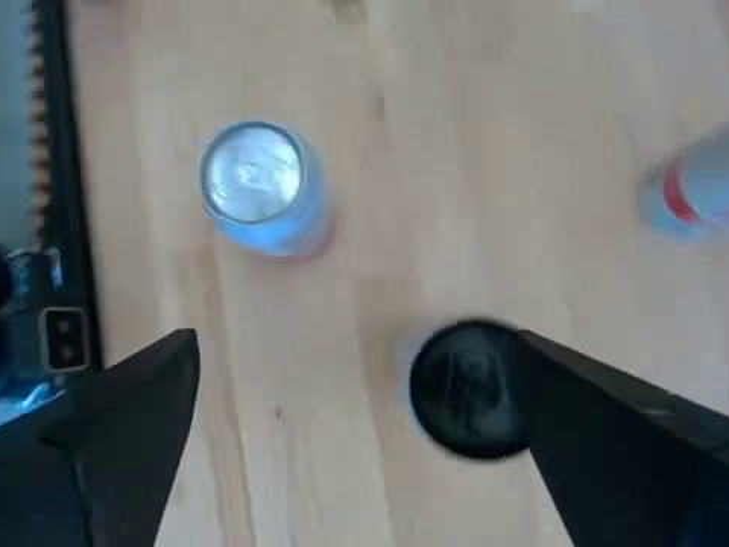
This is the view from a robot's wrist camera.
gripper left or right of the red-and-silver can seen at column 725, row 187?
left
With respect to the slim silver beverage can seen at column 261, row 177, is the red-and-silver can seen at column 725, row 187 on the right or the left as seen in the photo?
right
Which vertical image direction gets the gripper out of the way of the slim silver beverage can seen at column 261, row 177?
down
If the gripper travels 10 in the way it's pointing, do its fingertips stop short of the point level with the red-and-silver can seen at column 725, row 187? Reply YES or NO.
NO
